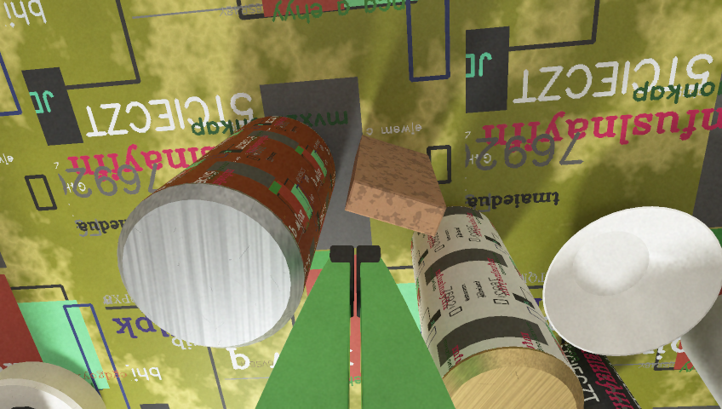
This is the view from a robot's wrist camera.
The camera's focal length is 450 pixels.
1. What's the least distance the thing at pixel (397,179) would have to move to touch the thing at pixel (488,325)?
2.2 cm
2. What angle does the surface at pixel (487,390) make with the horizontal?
0 degrees
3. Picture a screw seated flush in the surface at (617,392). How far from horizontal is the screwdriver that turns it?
0 degrees
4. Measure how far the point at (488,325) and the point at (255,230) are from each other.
8.9 cm
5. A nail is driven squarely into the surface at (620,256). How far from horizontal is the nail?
90 degrees
